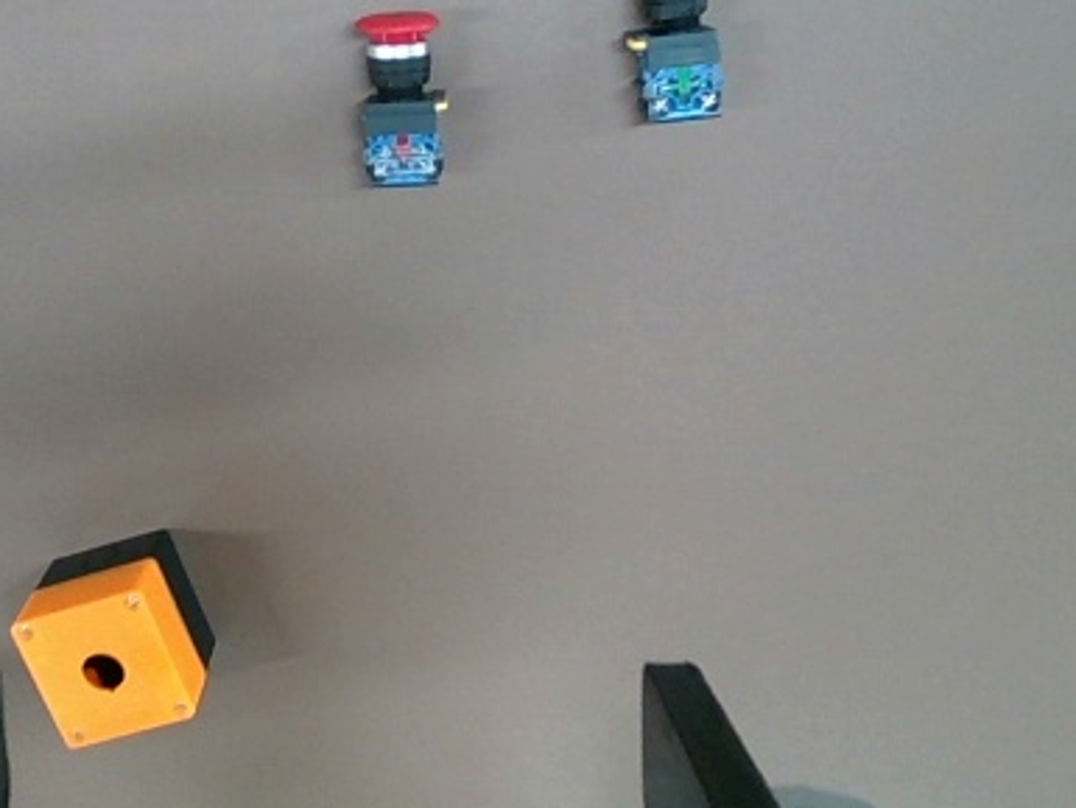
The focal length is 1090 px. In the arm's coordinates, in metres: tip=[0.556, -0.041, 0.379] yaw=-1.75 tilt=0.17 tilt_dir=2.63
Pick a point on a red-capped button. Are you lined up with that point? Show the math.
Red-capped button: at (392, 29)
Where the gripper would land: (407, 203)
Error right in the picture ≈ -0.005 m
Error up in the picture ≈ 0.084 m
Picture right, in the arm's axes = (cos(yaw), sin(yaw)) = (cos(-1.75), sin(-1.75)) = (-0.178, -0.984)
Picture up, in the arm's axes = (-sin(yaw), cos(yaw)) = (0.984, -0.178)
Move = error right · picture right + error up · picture up = -0.005 · (-0.178, -0.984) + 0.084 · (0.984, -0.178) = (0.084, -0.010) m
New position = tip + move = (0.556, -0.041) + (0.084, -0.010) = (0.640, -0.051) m
Distance to move = √(0.084² + (-0.010)²) = 0.085 m
Lined up (within 0.02 m)? 0.085 ≥ 0.02, so no
